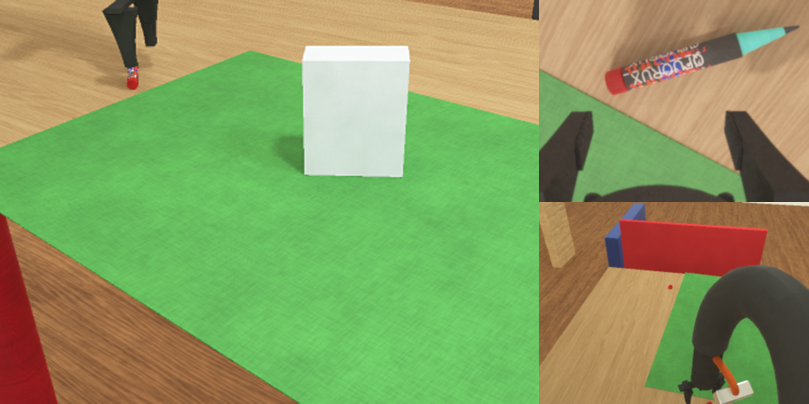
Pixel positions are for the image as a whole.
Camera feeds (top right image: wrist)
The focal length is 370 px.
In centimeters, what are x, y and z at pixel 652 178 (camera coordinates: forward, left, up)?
(22.2, 1.3, -4.5)

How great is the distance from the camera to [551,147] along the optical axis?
0.436 feet

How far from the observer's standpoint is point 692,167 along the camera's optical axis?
0.718ft

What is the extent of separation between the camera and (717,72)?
18.9cm

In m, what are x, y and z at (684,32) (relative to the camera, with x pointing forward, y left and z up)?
(0.178, -0.005, 0.033)

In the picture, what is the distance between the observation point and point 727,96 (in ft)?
0.645

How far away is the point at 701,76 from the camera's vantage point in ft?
0.623

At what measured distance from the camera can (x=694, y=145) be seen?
0.696 feet

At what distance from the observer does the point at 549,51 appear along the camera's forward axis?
17.9cm

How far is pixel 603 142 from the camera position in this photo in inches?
8.15

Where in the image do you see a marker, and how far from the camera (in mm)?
(689,58), 172 mm
